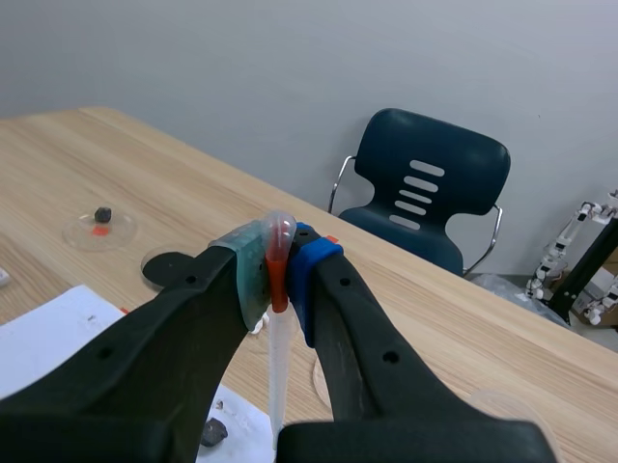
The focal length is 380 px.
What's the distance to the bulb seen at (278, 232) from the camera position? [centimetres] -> 10.9 centimetres
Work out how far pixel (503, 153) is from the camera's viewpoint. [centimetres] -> 108.9 centimetres
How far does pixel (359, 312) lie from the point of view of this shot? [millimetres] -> 77 millimetres
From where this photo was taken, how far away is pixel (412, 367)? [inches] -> 2.5 inches
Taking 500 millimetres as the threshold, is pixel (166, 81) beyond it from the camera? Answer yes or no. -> yes
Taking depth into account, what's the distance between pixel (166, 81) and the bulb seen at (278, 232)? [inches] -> 47.1 inches
